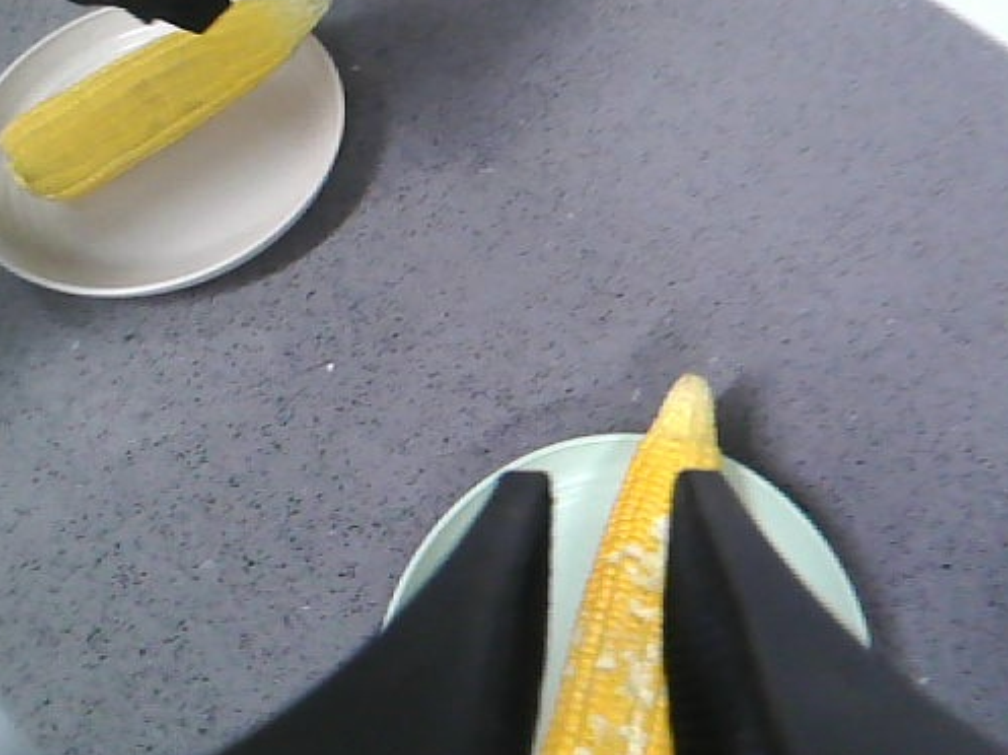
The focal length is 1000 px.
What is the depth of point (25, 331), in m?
0.493
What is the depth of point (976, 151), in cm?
54.0
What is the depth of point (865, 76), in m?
0.568
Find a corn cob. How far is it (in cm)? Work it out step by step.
Location: (130, 110)
Opposite edges: (149, 46), (195, 127)
Span in the image = sqrt((195 - 149)^2 + (127 - 46)^2) = 93 px
True span ≈ 4.6 cm
Distance from the camera = focal length * true span / span in the image = 1000 * 4.6 / 93 = 49.5 cm
